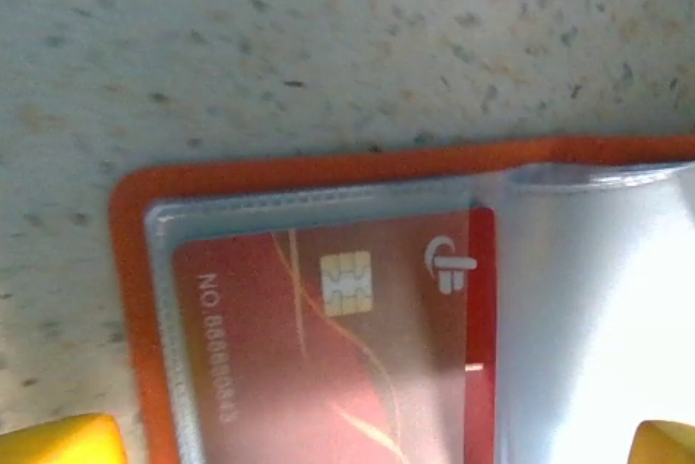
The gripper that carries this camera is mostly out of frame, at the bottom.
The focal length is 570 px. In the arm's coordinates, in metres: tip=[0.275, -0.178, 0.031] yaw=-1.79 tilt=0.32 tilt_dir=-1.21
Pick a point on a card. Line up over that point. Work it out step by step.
Card: pixel (341, 341)
Going straight down, the gripper lands at: (346, 385)
Offset right in the image ≈ -0.001 m
Offset up in the image ≈ 0.010 m
Image right, in the arm's axes = (cos(yaw), sin(yaw)) = (cos(-1.79), sin(-1.79)) = (-0.217, -0.976)
Image up, in the arm's axes = (-sin(yaw), cos(yaw)) = (0.976, -0.217)
Move = offset right × image right + offset up × image up = -0.001 × (-0.217, -0.976) + 0.010 × (0.976, -0.217) = (0.010, -0.001) m
New position = tip + move = (0.275, -0.178) + (0.010, -0.001) = (0.285, -0.179) m
Length of the move = √(0.010² + (-0.001)²) = 0.010 m
Already lined up (within 0.02 m)? 0.010 < 0.02, so yes
